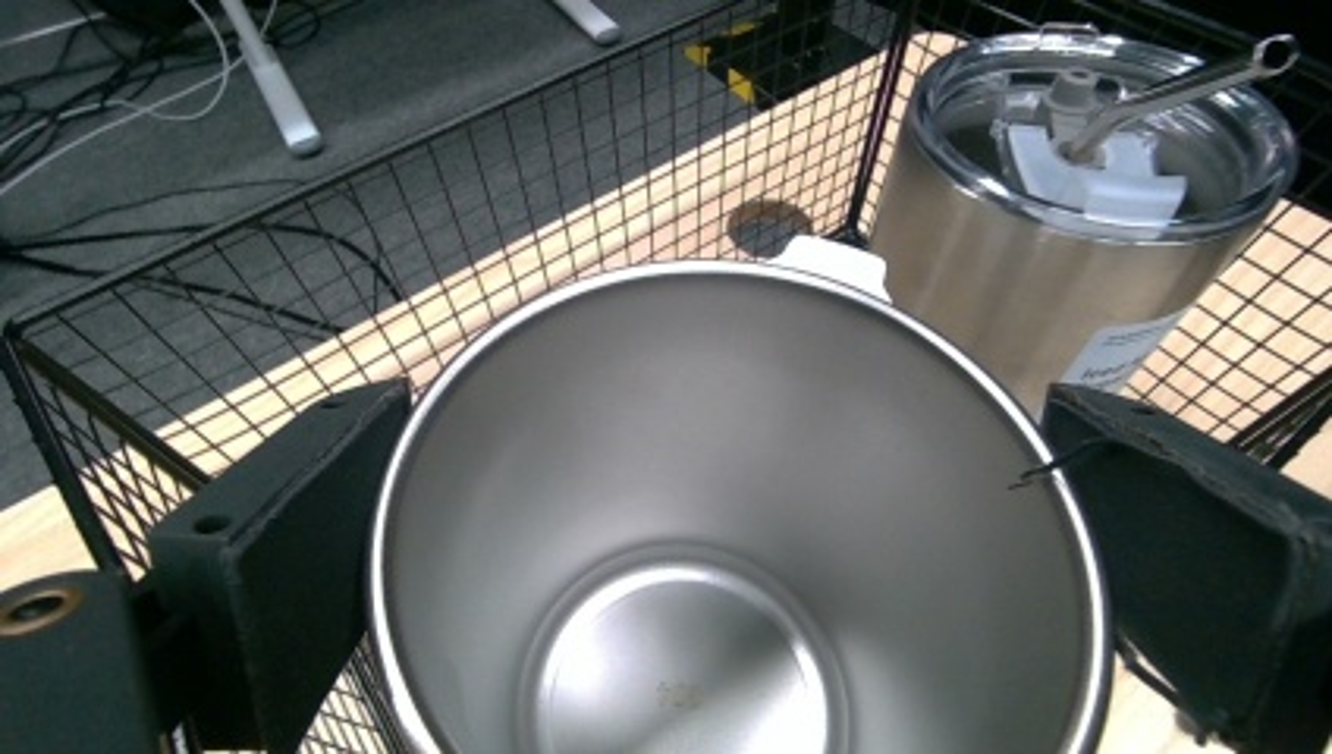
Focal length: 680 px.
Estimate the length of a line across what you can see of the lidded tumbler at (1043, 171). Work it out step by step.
Actual size ≈ 8.4 cm
Endpoints: (923, 74), (1194, 293)
Size in the image = sqrt((1194 - 923)^2 + (293 - 74)^2) = 348 px
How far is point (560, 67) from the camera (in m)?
1.610
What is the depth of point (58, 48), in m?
1.616
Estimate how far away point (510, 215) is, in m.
1.249
